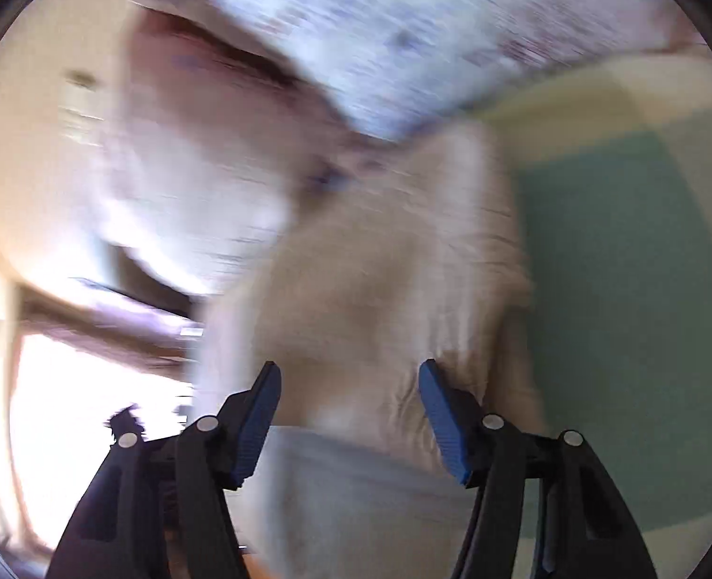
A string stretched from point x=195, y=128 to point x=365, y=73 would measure 19.3 cm.
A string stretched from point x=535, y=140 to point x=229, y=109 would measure 29.9 cm.
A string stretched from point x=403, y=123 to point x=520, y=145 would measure 12.7 cm.
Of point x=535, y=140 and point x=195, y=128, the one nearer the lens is point x=535, y=140.
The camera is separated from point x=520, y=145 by 17.5 cm.
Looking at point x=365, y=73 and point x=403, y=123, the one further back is point x=403, y=123.
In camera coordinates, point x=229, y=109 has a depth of 25.4 cm.
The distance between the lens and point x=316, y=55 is 19.9 cm.
